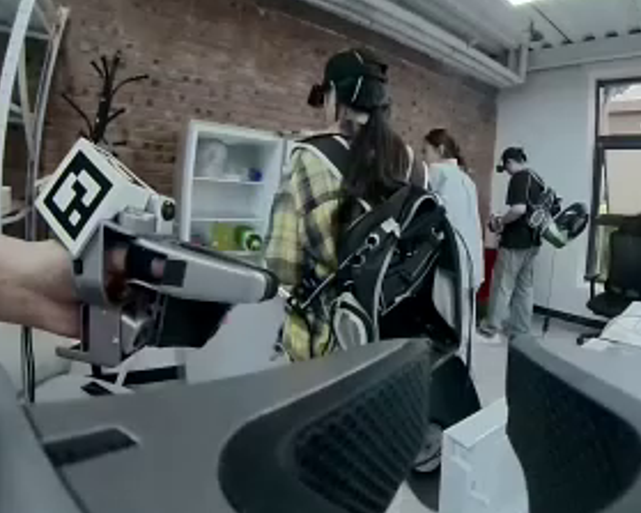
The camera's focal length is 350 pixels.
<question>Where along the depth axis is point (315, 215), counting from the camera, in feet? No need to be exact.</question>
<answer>3 ft</answer>
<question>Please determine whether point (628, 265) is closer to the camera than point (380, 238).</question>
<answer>Nope</answer>
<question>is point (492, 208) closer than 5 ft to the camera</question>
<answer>Nope</answer>
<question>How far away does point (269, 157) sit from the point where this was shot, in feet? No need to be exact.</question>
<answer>7 ft</answer>
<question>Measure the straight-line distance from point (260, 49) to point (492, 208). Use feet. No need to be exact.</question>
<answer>10 ft</answer>
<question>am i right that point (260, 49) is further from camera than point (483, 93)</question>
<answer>Nope</answer>
